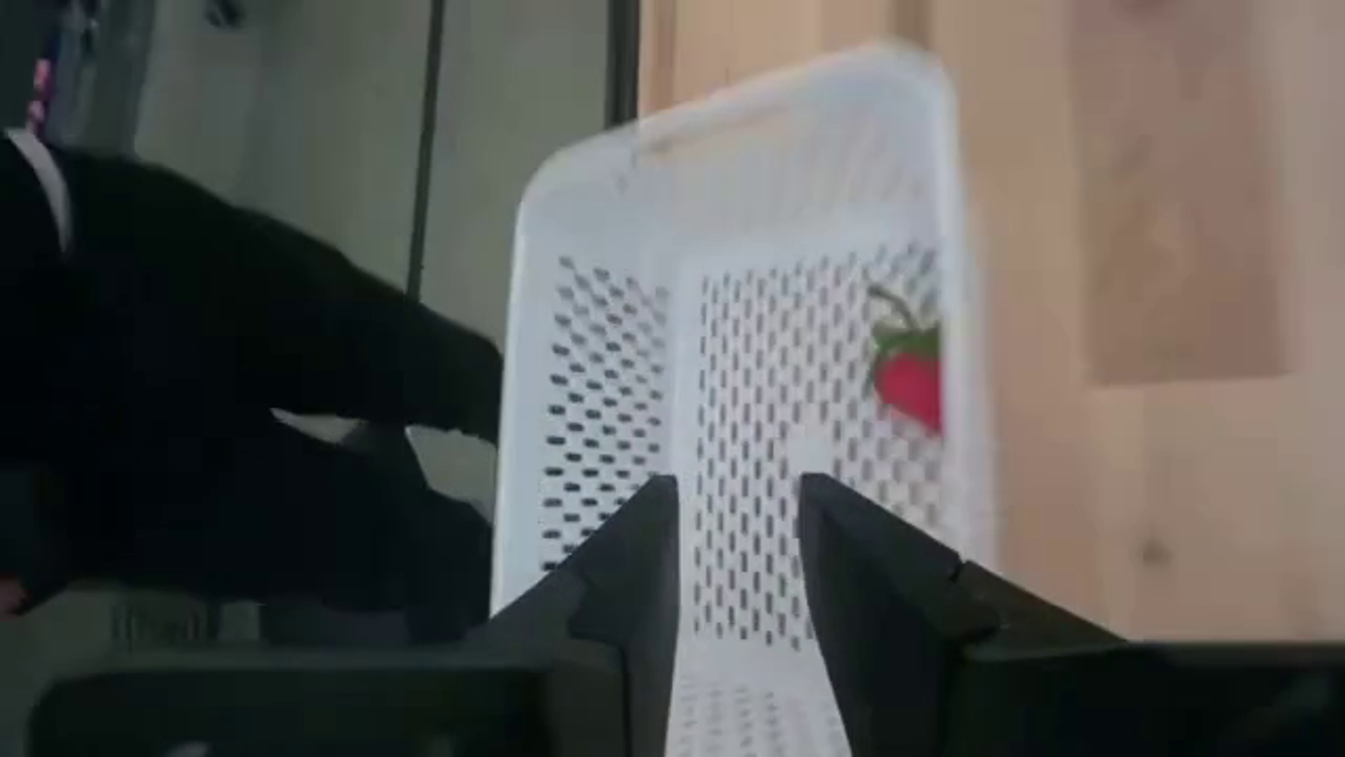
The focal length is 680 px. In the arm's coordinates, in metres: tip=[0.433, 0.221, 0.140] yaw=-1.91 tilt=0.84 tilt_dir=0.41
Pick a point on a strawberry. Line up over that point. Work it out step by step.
Strawberry: at (908, 379)
Spot straight below the gripper: (972, 516)
Offset right in the picture ≈ -0.014 m
Offset up in the picture ≈ 0.046 m
Picture right, in the arm's axes = (cos(yaw), sin(yaw)) = (cos(-1.91), sin(-1.91)) = (-0.333, -0.943)
Picture up, in the arm's axes = (-sin(yaw), cos(yaw)) = (0.943, -0.333)
Move = offset right · picture right + offset up · picture up = -0.014 · (-0.333, -0.943) + 0.046 · (0.943, -0.333) = (0.048, -0.002) m
Target = tip + move = (0.433, 0.221) + (0.048, -0.002) = (0.481, 0.219) m
Distance to move = √(0.048² + (-0.002)²) = 0.048 m
Lined up already (within 0.02 m)? 0.048 ≥ 0.02, so no
